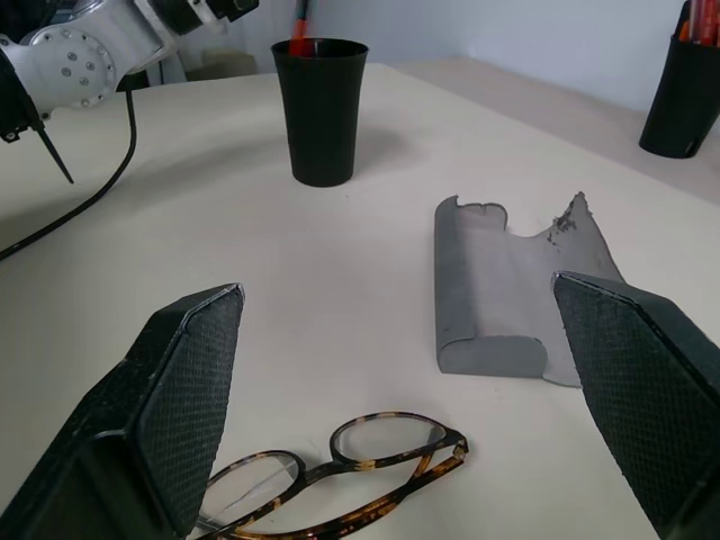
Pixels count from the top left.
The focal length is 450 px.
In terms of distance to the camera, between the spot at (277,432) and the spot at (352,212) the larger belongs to the spot at (352,212).
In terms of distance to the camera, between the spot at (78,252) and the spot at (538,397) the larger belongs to the spot at (78,252).
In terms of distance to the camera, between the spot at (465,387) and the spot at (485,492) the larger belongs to the spot at (465,387).
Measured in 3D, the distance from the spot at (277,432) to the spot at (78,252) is 22.0cm.
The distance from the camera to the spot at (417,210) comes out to 37.6cm.
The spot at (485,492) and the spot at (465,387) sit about 5.6cm from each other.
